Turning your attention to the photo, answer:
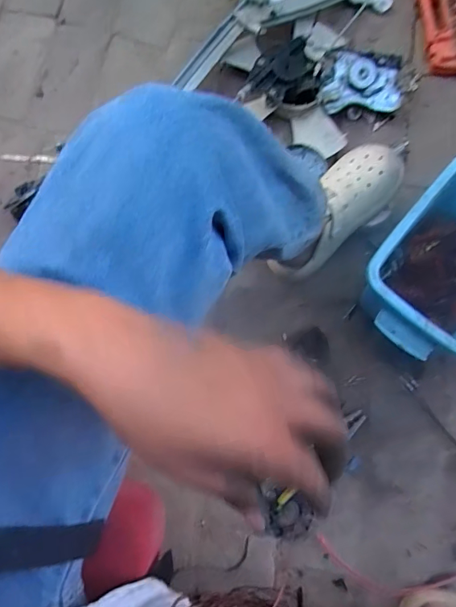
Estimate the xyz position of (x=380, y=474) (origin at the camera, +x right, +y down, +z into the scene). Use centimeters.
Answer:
(23.1, 26.0, 67.5)

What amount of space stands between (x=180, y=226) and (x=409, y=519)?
0.596 m

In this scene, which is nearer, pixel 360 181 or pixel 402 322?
pixel 402 322

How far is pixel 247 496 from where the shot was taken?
223mm

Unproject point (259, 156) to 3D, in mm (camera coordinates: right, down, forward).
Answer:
(30, -139, 418)

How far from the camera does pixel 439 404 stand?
68.9 centimetres

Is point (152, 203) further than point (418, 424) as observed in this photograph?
No

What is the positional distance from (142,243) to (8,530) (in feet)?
0.810

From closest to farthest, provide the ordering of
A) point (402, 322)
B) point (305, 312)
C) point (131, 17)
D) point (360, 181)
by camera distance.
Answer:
point (402, 322) < point (360, 181) < point (305, 312) < point (131, 17)

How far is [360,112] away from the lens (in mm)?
789

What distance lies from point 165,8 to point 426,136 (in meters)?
0.588

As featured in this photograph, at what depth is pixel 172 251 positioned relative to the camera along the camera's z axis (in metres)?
0.318

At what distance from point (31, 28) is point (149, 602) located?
3.320 ft

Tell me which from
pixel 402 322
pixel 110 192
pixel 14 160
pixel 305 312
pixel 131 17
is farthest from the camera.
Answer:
pixel 131 17

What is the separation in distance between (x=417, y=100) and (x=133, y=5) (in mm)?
597

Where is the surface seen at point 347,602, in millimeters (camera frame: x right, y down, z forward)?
(172, 431, 643)

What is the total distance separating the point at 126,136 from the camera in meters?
0.293

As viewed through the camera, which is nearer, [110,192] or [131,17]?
[110,192]

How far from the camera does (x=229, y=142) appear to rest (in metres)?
0.334

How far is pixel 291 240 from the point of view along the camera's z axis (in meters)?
0.588

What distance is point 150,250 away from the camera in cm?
31.1

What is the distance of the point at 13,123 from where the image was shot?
84.5 centimetres

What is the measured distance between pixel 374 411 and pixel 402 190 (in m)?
0.371
